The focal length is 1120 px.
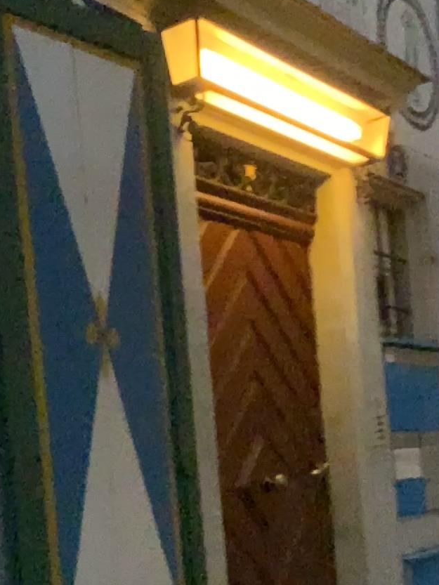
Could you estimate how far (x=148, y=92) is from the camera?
3.53 metres

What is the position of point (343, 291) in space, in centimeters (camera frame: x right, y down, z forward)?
(53, 0, 485)

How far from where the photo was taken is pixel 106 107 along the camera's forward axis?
338 centimetres

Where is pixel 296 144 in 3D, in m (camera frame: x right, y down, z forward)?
(0.31, -0.58, 4.54)

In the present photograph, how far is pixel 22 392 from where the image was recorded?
2.96 m

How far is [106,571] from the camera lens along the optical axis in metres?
3.06

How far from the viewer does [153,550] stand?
3255 millimetres

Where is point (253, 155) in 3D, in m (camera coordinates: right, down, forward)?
(0.14, -0.54, 4.53)

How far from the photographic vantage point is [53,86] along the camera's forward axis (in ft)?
10.6

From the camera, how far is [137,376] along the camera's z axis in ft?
10.9

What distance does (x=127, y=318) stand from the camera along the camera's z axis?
10.9ft

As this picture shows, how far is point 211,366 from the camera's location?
4.05 metres
